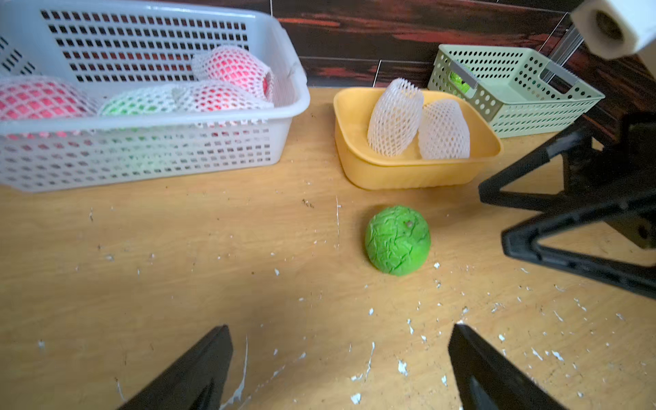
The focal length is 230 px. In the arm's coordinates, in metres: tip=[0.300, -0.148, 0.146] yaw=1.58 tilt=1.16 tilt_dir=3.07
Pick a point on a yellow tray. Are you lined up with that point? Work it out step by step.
Yellow tray: pixel (374, 171)
Where the gripper would land if it went straight down: (309, 373)
Offset right in the picture: about 0.065 m
Offset up in the picture: about 0.197 m
Picture right, in the arm's axes = (cos(yaw), sin(yaw)) = (cos(1.58), sin(1.58)) = (-0.009, 1.000)
Picture up, in the arm's axes = (-sin(yaw), cos(yaw)) = (-1.000, -0.009)
Move = offset right * picture right + offset up * picture up = 0.065 * (-0.009, 1.000) + 0.197 * (-1.000, -0.009) = (-0.198, 0.063) m
Goal = tip + move = (0.300, -0.148) + (-0.198, 0.063) = (0.102, -0.085) m
Distance to move = sqrt((-0.198)^2 + 0.063^2) = 0.208 m
Lined up (within 0.02 m)? 0.208 >= 0.02, so no
